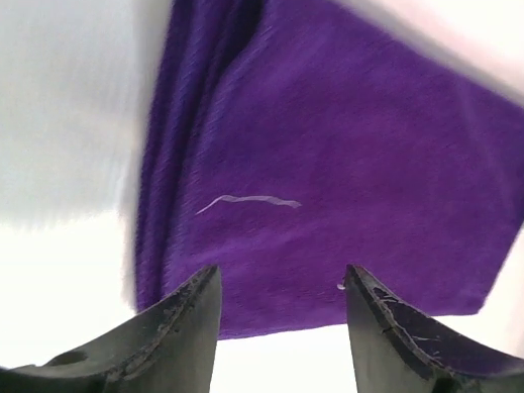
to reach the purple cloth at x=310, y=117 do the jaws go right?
Yep.
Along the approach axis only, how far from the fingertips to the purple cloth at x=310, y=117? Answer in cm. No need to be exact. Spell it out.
Seven centimetres.
